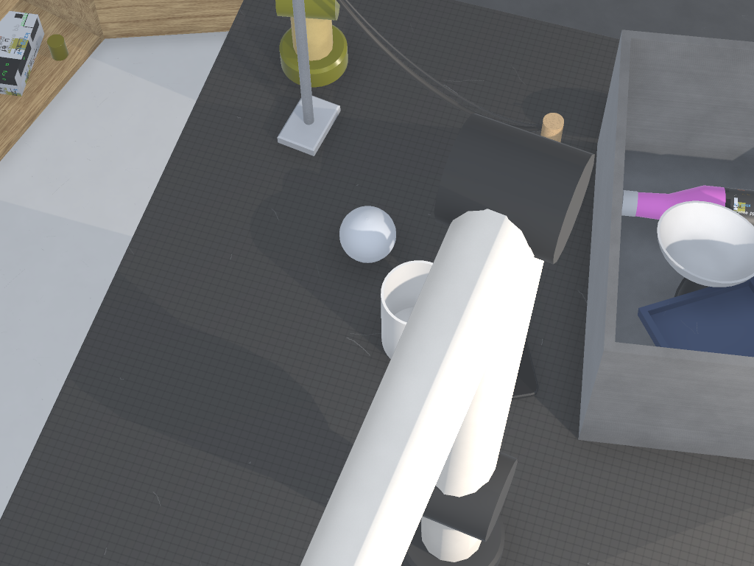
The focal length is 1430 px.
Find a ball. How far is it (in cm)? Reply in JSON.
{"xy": [367, 234], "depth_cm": 164.0}
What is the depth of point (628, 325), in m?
1.645
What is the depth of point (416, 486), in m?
0.987
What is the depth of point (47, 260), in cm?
270.3
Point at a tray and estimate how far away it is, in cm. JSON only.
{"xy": [705, 320], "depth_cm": 158.4}
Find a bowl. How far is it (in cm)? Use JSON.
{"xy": [707, 243], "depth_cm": 163.7}
